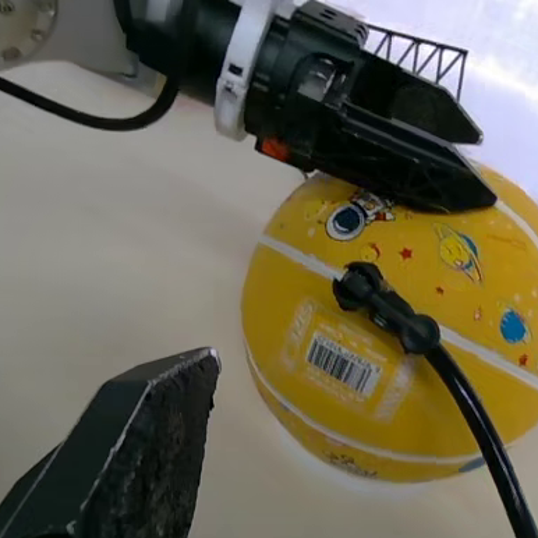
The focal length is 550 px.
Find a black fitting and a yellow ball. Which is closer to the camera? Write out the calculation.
Black fitting: at (361, 291), depth ≈ 19.7 cm
Yellow ball: at (361, 403), depth ≈ 22.9 cm
Depths: 19.7 < 22.9
Closer: black fitting
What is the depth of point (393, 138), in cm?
20.5
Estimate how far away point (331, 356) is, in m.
0.227
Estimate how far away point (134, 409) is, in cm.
6.9
